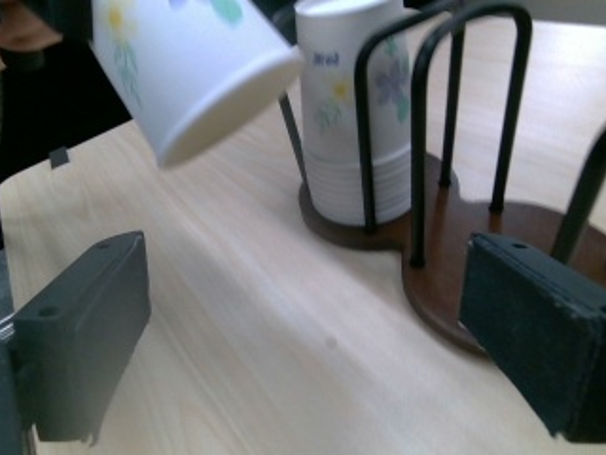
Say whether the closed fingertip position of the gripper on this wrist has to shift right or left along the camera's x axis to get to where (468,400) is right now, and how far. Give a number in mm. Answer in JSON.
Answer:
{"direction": "right", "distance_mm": 72}

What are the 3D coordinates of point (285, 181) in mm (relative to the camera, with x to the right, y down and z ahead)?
(-15, -38, 334)

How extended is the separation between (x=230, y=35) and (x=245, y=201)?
19.8 cm

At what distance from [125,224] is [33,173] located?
0.646ft

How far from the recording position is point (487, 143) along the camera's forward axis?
12.88 inches

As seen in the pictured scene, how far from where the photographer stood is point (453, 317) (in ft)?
0.668

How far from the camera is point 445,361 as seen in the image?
0.199 m

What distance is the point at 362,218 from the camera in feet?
0.841

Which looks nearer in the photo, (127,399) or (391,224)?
(127,399)

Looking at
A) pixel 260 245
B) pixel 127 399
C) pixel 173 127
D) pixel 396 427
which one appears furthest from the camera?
pixel 260 245

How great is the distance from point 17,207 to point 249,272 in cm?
27.5

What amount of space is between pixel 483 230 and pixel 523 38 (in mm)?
100

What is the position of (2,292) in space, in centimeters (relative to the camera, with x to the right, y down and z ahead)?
(-101.9, 22.3, 130.6)

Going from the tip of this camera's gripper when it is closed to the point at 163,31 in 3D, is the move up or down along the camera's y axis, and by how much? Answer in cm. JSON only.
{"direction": "up", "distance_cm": 7.0}

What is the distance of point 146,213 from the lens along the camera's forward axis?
33.3 cm

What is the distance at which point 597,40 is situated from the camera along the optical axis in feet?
1.400

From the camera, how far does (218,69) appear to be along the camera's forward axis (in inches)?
5.01

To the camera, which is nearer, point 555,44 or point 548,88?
point 548,88

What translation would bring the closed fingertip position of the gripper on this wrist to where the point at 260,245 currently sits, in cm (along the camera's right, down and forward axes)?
(-2.9, 0.6, 16.8)

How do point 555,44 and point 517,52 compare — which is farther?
point 555,44

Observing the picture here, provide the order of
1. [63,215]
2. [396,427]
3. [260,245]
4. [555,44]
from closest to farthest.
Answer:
[396,427]
[260,245]
[63,215]
[555,44]

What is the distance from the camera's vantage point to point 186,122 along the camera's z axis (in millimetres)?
130

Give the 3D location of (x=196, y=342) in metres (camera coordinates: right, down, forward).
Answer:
(-0.061, 0.065, 0.228)

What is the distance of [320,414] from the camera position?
18.8cm

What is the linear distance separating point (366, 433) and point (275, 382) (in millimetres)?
49

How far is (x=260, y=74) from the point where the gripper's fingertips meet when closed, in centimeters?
6.0

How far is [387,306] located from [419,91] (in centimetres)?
11.3
